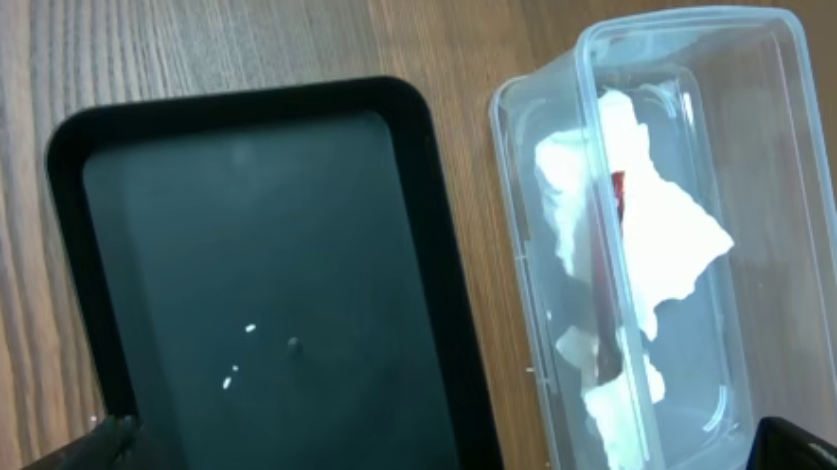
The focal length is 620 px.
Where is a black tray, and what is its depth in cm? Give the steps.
Position in the image: (250, 203)
Edge pixels: (97, 373), (464, 296)
Span in pixels = sqrt((464 - 97)**2 + (373 - 296)**2) = 375 px
True span ~ 19.8 cm
Depth = focal length * true span / span in pixels = 620 * 19.8 / 375 = 32.7 cm
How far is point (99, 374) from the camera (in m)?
0.30
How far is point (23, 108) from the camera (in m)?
0.30
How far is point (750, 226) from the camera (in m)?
0.46
